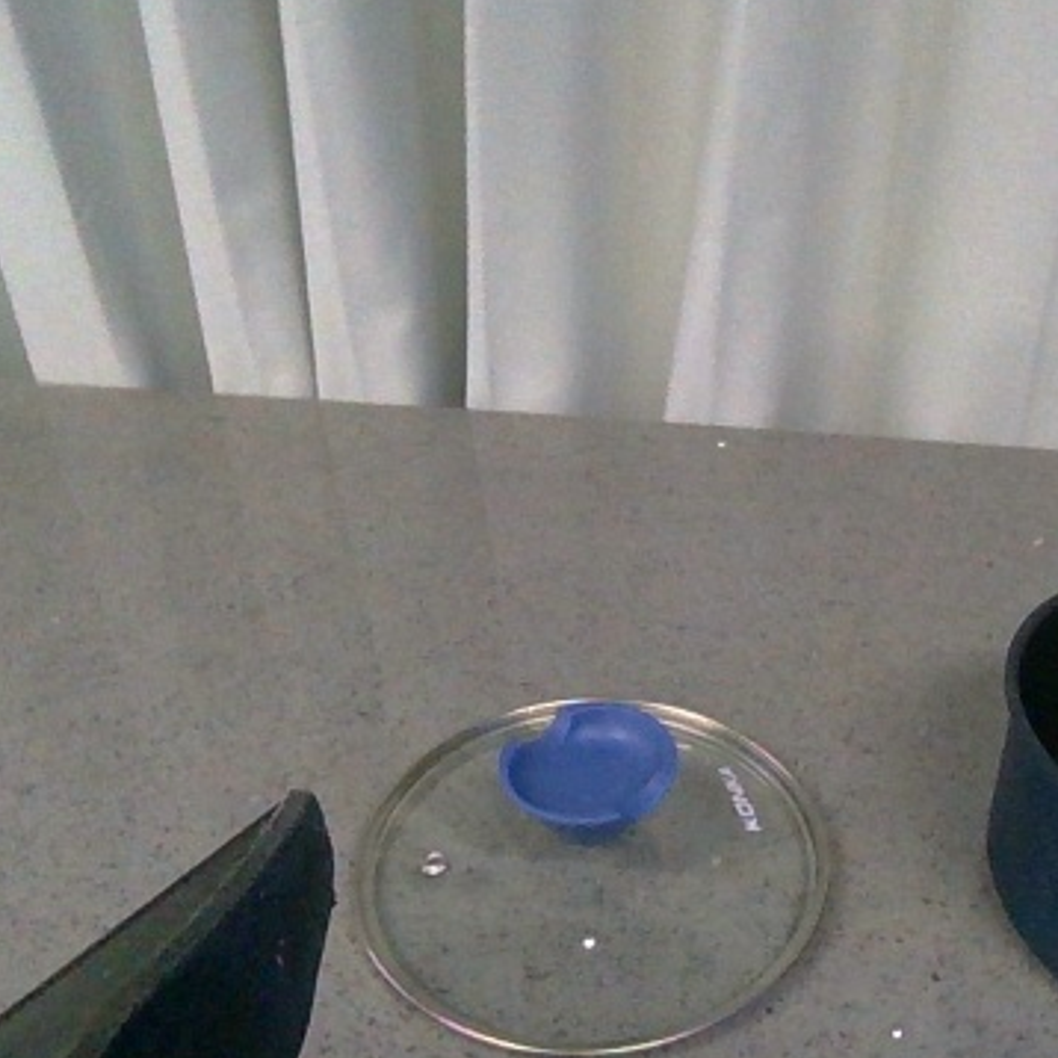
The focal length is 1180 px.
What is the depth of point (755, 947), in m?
0.394
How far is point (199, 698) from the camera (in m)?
0.508
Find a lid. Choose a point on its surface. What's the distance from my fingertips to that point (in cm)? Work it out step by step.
Where the fingertips would meet: pixel (787, 842), depth: about 10.2 cm
Lid: pixel (551, 914), depth: about 40.5 cm
Forward = object depth - fingertip depth = 40.5 - 10.2 = 30.3 cm
Right of the fingertips: about -5.4 cm
Down from the fingertips: about 8.9 cm
Distance = sqrt(forward^2 + right^2 + down^2) = sqrt(30.3^2 + (-5.4)^2 + 8.9^2) = 32.0 cm
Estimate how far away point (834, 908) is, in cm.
41.0
